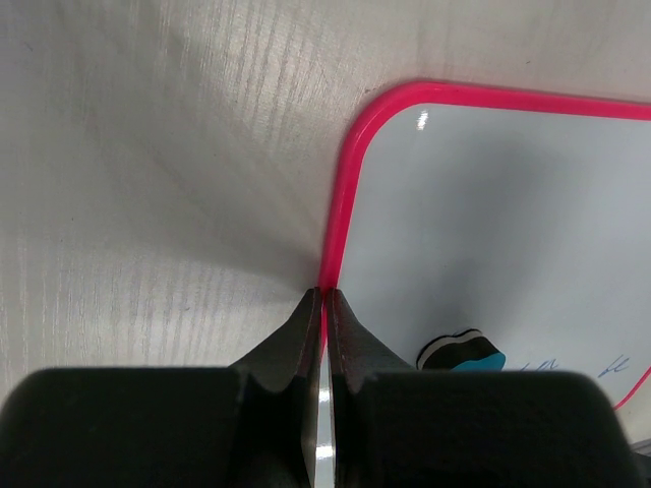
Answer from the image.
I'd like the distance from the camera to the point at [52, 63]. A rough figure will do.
That's 3 inches.
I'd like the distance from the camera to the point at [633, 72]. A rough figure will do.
That's 6 inches.
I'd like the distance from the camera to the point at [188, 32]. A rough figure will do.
That's 4 inches.
